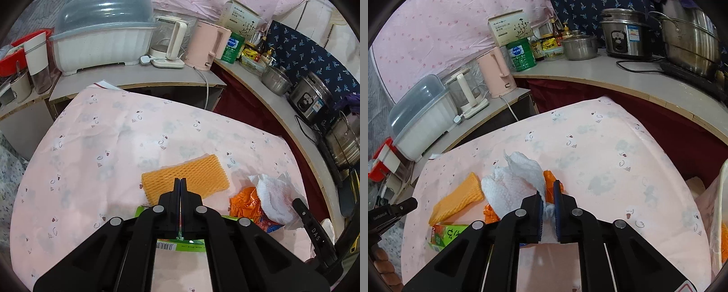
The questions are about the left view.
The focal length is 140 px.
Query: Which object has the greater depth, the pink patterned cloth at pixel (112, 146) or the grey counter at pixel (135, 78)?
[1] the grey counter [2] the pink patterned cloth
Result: [1] the grey counter
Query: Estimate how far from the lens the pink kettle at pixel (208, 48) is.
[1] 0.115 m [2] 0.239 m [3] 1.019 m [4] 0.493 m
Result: [4] 0.493 m
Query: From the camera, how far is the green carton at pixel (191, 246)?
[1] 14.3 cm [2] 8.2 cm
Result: [1] 14.3 cm
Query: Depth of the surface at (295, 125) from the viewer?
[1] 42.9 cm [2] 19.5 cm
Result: [1] 42.9 cm
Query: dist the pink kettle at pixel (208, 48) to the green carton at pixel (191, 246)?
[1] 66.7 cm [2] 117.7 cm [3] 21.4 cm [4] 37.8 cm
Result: [1] 66.7 cm
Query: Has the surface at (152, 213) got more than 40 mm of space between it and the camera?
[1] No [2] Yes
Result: [2] Yes
